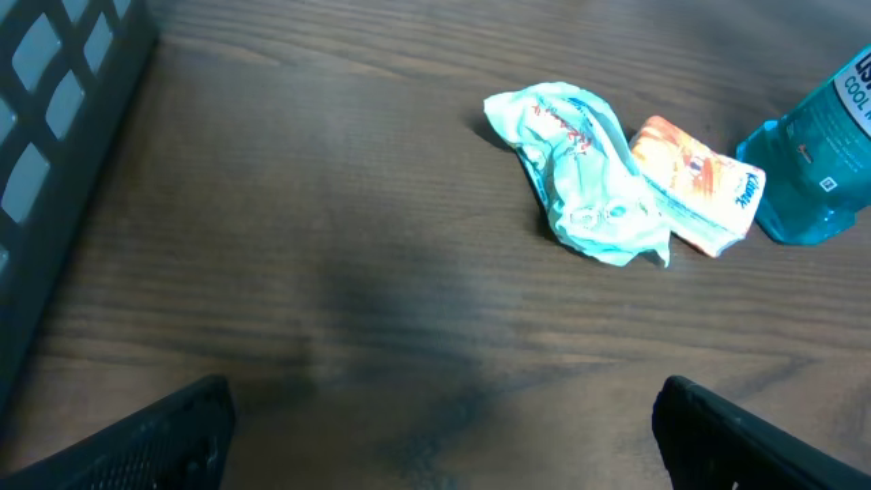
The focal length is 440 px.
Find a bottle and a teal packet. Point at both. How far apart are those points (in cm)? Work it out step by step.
Bottle: pixel (809, 149), depth ≈ 23.8 cm
Teal packet: pixel (554, 121), depth ≈ 22.5 cm
Offset in the image plane ≈ 14.3 cm
Depth offset = 23.8 - 22.5 = 1.3 cm
Total distance = √(offset in the image plane² + depth offset²) = √(14.3² + 1.3²) = 14.4 cm
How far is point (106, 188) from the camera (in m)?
0.198
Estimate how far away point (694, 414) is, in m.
0.076
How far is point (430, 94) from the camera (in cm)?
26.9
